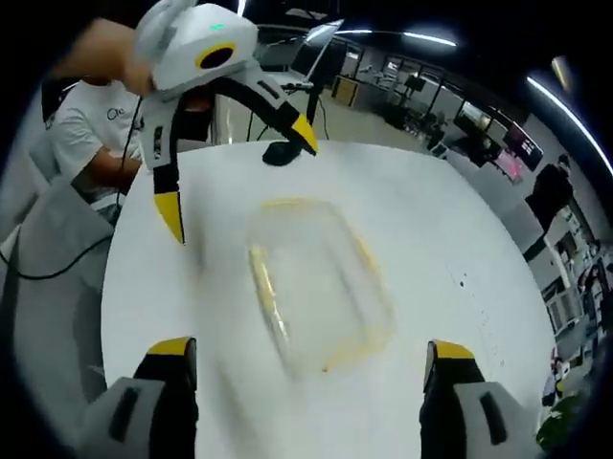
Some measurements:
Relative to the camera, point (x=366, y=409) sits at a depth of 16.3 cm.
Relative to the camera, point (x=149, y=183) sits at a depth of 31.4 cm.
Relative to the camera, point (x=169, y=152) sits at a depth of 12.0 cm.
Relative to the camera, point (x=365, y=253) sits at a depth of 29.9 cm.
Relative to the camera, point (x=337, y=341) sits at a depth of 21.2 cm.
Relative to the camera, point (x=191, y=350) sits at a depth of 8.3 cm.
